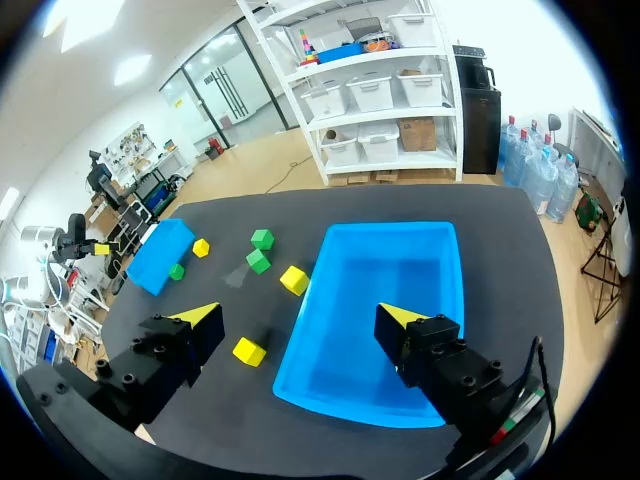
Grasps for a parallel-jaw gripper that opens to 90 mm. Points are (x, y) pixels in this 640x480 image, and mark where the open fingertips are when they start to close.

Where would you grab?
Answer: [[202, 260], [211, 241]]

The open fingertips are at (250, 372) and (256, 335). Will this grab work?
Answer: Yes

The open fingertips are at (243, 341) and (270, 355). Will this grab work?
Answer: Yes

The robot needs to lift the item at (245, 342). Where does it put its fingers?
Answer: [[232, 357], [277, 347]]

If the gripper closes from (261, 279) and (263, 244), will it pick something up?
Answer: No

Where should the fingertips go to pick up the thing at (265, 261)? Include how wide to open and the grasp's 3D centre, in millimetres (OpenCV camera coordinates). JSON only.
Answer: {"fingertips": [[250, 272], [271, 255]], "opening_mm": 52, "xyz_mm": [-87, 57, 390]}

